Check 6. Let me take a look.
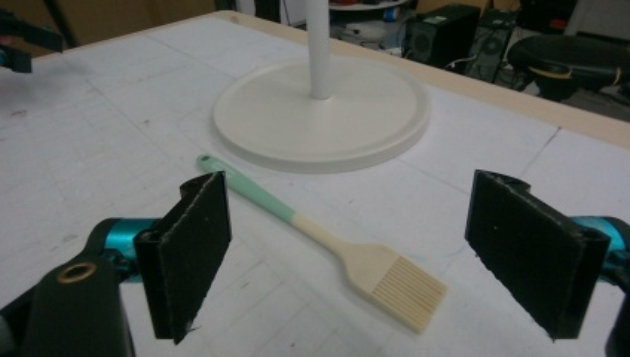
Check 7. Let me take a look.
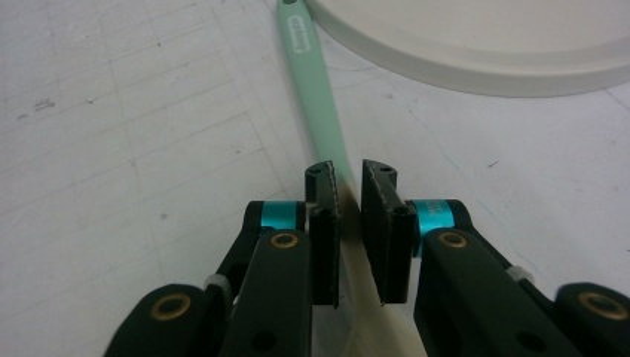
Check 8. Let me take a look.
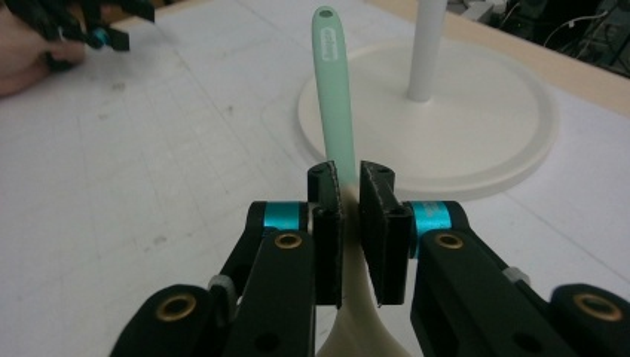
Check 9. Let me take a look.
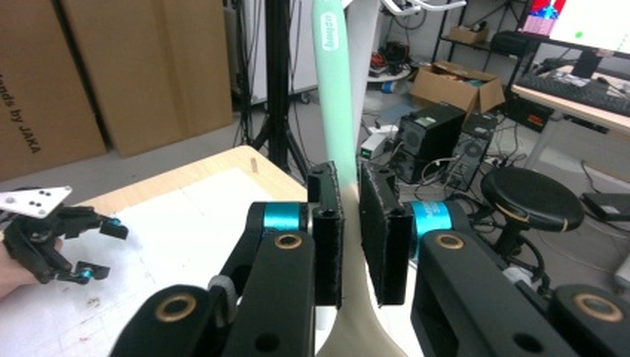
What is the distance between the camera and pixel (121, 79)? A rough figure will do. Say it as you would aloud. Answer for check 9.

One hundred sixty-four centimetres.

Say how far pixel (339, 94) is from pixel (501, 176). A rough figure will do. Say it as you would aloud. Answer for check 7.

Seven centimetres.

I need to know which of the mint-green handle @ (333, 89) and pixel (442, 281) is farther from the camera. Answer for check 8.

The mint-green handle @ (333, 89).

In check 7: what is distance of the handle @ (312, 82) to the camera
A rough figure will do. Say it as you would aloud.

Thirteen centimetres.

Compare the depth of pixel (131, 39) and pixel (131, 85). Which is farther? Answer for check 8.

Pixel (131, 39).

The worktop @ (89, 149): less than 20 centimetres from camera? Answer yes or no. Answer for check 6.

No.

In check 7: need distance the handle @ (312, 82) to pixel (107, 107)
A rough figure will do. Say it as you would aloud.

Nine centimetres.

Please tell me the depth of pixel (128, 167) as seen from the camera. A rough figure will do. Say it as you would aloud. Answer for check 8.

Twenty-seven centimetres.

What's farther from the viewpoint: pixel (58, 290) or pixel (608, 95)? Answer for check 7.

Pixel (608, 95).

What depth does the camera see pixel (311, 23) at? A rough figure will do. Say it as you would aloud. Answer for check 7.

Fifteen centimetres.

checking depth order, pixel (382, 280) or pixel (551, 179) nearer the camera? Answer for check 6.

Pixel (382, 280).

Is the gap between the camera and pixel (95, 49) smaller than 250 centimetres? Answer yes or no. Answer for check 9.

Yes.

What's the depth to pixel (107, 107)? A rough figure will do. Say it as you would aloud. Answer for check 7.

Fourteen centimetres.

